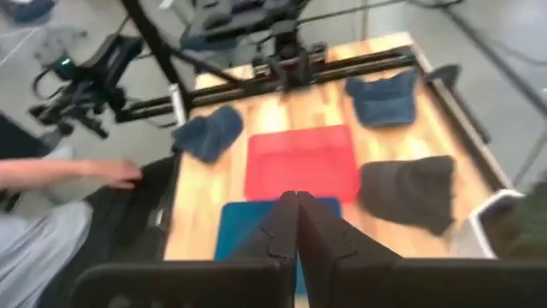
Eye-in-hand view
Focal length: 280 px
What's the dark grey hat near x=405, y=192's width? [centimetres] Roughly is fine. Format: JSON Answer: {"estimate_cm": 19}
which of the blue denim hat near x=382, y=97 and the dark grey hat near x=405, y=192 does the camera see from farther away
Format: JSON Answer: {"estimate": "blue denim hat"}
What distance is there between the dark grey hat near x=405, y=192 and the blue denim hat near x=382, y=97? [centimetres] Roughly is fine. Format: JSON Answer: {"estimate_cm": 28}
